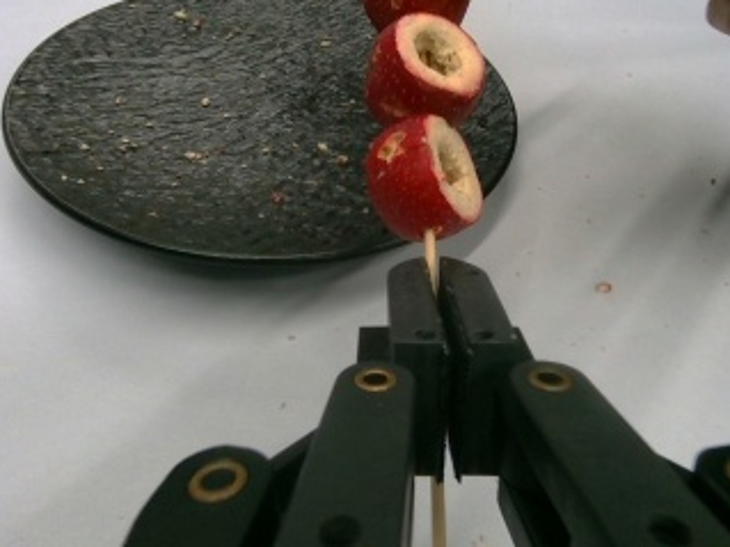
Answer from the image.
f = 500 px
How far is the dark plate at pixel (x=124, y=136) from where the picture was taken? No need to be exact.
=> 20 cm
The surface at (x=568, y=262): more than 40 cm from the lens or not? (Y/N)
=> N
Need depth of the fruits at pixel (x=424, y=175) from the camera. No need to be exact.
=> 10 cm
